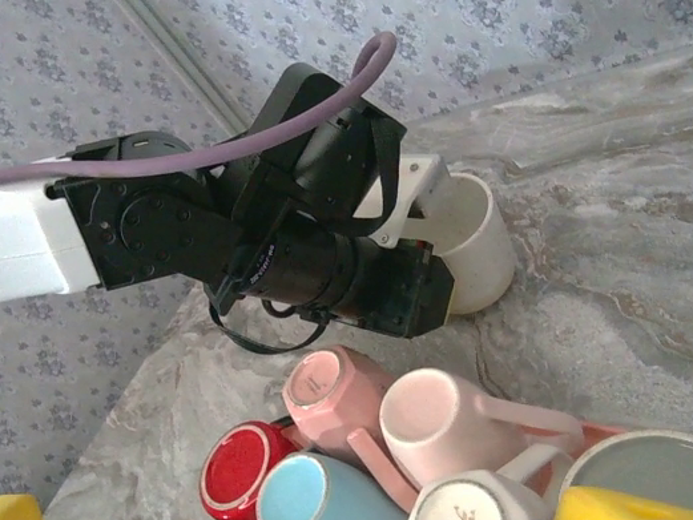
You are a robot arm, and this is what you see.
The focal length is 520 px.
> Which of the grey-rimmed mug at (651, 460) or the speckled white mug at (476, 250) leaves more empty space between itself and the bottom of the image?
The speckled white mug
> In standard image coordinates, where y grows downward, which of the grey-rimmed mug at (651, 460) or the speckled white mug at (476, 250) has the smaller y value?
The speckled white mug
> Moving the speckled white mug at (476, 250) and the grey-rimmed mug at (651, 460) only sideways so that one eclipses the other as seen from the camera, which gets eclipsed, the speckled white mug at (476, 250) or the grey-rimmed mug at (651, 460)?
The speckled white mug
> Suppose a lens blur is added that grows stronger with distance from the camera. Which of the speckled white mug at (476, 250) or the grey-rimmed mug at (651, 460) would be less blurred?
The grey-rimmed mug
